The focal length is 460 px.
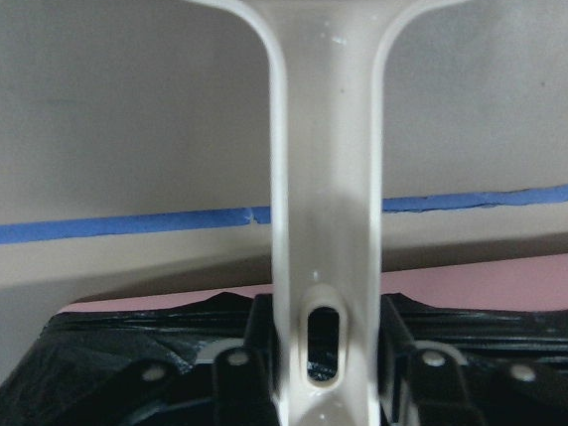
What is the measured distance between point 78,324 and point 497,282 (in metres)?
0.170

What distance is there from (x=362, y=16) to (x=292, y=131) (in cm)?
4.0

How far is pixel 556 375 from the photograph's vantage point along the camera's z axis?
0.325 ft

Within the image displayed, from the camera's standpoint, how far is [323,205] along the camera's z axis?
14.1 centimetres

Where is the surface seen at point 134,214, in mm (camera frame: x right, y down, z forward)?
(-66, 1, 203)

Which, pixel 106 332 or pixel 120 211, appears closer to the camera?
pixel 106 332

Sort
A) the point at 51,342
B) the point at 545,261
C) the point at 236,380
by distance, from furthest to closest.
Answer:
1. the point at 545,261
2. the point at 51,342
3. the point at 236,380

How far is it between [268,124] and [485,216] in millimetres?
116

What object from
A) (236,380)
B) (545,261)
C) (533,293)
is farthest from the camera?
(545,261)

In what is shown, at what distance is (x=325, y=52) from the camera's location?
13.8 cm

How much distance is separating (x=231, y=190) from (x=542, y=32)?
151 mm

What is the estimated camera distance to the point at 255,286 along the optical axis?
21.9 cm

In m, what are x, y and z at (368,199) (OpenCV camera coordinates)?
(0.026, -0.004, 0.141)

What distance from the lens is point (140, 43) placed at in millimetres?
179

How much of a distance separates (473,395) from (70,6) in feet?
0.601

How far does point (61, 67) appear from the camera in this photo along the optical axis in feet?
0.586

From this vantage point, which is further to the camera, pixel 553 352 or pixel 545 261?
pixel 545 261

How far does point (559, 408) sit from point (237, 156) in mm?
147

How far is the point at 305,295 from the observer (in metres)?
0.142

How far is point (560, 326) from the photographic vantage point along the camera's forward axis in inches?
6.06

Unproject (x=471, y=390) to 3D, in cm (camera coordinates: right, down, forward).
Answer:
(4.1, 3.9, 10.1)

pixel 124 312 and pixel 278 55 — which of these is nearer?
pixel 278 55

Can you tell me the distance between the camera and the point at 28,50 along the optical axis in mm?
175
